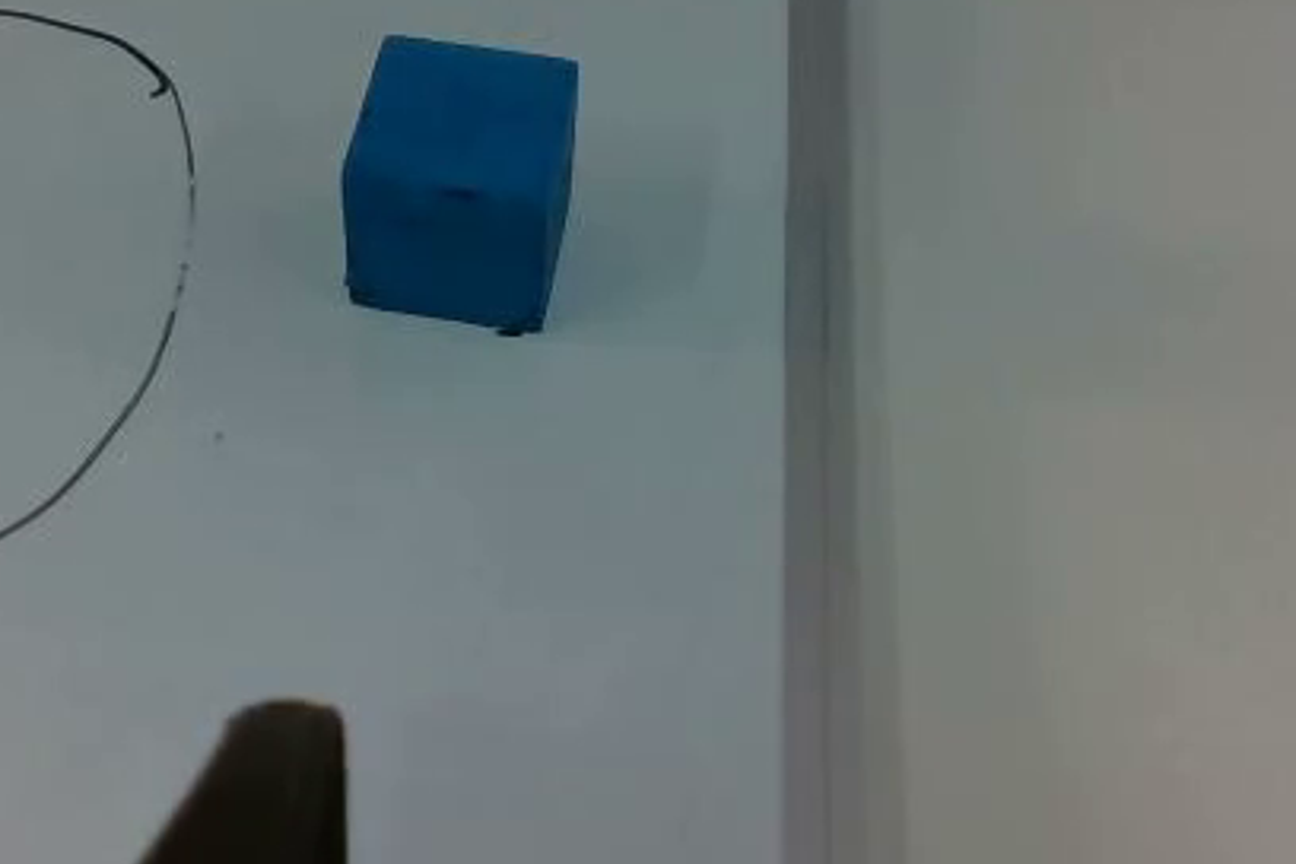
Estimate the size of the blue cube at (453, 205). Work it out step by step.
True size ≈ 6.8 cm
Edge pixels: (437, 319), (476, 45)
Size in the image = √((476 − 437)² + (319 − 45)²) = 277 px
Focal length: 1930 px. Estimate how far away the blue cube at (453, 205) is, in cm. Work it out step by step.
Depth = focal length × true size ÷ size in the image = 1930 × 6.8 ÷ 277 = 47.4 cm
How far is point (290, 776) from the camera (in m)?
0.10
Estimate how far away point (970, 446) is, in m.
0.46
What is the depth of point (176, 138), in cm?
53.2
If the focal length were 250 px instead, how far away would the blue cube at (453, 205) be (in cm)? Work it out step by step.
Depth = focal length × true size ÷ size in the image = 250 × 6.8 ÷ 277 = 6.1 cm
